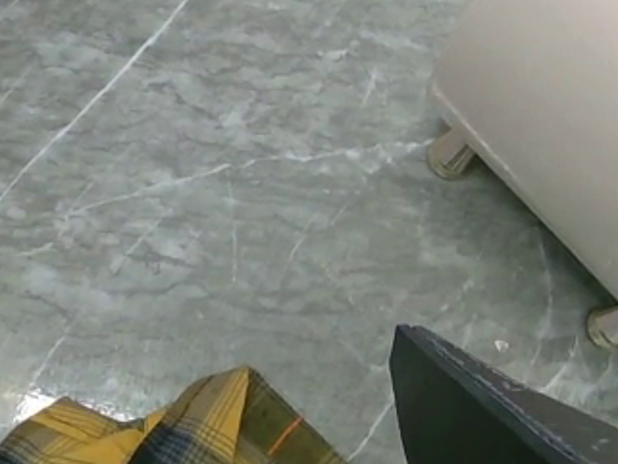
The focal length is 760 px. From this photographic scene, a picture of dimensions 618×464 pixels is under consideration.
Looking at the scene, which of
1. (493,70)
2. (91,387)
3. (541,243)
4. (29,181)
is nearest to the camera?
(493,70)

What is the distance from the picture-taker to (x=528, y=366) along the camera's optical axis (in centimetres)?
41.4

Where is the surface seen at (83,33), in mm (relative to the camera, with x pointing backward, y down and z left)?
(-434, -117, 133)

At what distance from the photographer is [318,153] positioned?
0.435 meters

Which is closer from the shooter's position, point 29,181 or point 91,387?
point 91,387

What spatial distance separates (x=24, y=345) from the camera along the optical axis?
36.4cm

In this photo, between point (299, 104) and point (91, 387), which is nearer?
point (91, 387)

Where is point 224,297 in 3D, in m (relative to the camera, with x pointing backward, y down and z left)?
(-0.394, 0.034, 0.045)

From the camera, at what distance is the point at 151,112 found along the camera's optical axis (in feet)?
1.391

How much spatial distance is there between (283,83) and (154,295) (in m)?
0.149

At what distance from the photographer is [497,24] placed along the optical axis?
30.2 cm

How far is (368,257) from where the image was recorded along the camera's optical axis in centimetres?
41.8

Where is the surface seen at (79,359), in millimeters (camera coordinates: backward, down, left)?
(-367, 64, 115)

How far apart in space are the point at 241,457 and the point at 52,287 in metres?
0.129

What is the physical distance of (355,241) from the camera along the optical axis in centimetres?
42.0

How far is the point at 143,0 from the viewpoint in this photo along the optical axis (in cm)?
45.0

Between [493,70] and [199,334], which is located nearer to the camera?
[493,70]

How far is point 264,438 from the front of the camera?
1.177 ft

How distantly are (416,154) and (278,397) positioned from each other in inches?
6.54

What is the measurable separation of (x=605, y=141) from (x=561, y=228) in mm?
71

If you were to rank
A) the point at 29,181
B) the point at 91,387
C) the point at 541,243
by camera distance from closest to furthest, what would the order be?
the point at 91,387
the point at 29,181
the point at 541,243

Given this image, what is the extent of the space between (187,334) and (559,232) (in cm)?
18.6

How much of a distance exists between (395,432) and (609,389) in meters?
0.119
